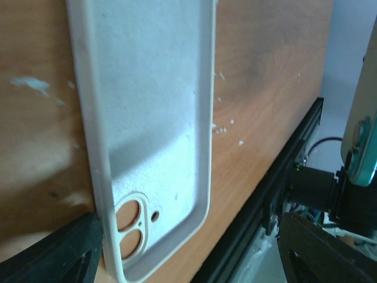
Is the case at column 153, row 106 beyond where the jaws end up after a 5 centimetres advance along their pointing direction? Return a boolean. false
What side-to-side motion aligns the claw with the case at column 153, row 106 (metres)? Around 0.018 metres left.
